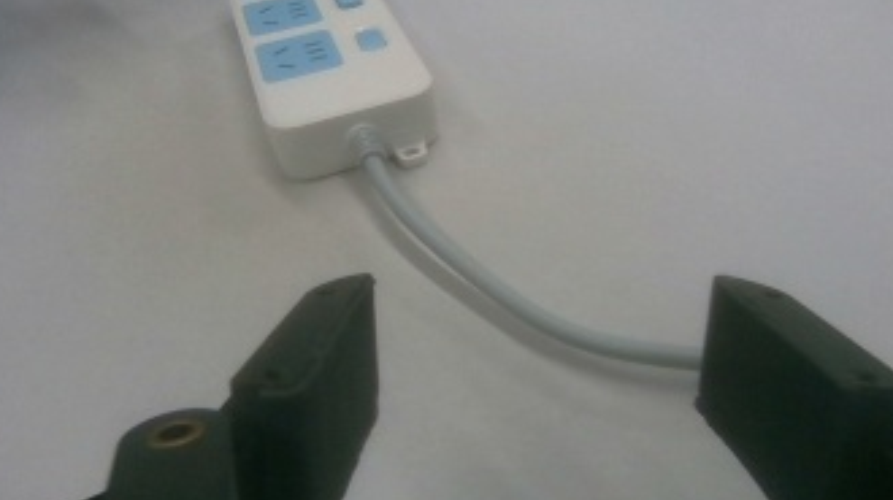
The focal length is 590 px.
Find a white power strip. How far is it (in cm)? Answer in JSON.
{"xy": [339, 77], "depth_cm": 24.6}
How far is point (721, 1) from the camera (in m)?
0.336
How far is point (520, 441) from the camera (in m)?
0.175
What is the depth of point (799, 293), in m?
0.207
